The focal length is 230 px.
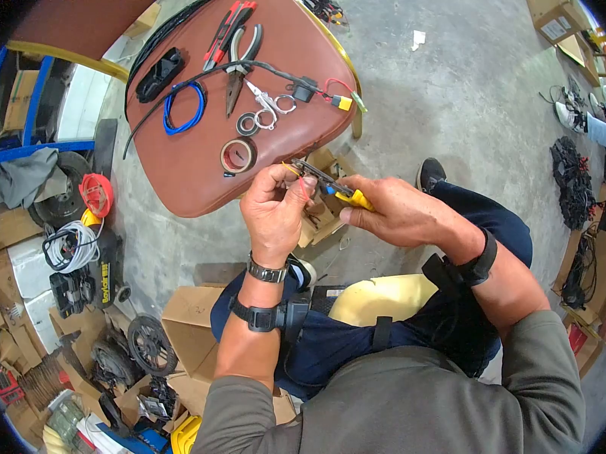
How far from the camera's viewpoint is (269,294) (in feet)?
0.973

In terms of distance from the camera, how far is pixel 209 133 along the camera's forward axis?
309 mm

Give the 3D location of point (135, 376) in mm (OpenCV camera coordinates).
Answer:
(-1102, 962, 976)

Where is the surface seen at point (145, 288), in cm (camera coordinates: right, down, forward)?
(-87.5, 33.9, 104.4)

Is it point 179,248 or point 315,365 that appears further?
point 179,248

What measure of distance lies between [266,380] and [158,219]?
34.47 inches

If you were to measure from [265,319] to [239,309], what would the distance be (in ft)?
0.135

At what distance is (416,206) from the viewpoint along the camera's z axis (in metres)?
0.227

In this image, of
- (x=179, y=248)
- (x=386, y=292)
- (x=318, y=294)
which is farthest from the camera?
(x=179, y=248)

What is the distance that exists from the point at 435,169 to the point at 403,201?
1.660 feet

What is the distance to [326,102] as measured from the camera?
0.271 meters

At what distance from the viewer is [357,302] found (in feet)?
1.745

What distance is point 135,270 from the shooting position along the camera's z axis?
1.029 meters

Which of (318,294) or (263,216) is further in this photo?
(318,294)

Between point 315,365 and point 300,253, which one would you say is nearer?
point 315,365

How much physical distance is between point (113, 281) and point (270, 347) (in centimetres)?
124.8

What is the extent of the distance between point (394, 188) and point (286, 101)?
0.179 m

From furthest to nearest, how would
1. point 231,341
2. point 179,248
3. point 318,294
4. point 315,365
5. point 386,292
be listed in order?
point 179,248, point 318,294, point 386,292, point 315,365, point 231,341

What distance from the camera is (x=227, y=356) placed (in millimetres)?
292

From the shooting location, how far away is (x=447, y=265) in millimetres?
255

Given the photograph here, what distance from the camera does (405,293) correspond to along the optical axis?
52.4 centimetres

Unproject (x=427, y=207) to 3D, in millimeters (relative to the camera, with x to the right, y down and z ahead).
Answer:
(135, -22, 226)

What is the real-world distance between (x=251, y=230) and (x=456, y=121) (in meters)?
0.763
